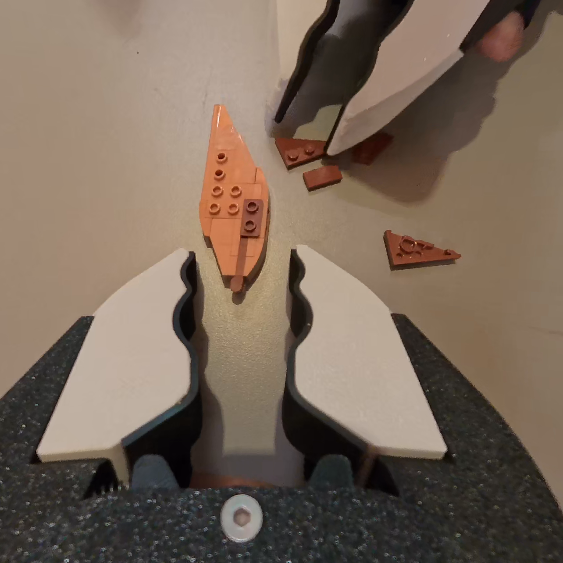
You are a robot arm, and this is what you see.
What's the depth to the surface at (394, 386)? About 7.7cm from the camera.
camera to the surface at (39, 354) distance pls 13.2cm.
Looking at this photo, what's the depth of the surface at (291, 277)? Around 12.6cm.
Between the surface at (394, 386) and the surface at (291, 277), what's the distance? That's roughly 5.9cm.
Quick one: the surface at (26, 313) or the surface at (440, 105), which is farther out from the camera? The surface at (440, 105) is farther.
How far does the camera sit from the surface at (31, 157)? About 15.1cm.
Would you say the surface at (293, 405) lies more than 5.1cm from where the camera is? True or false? True.
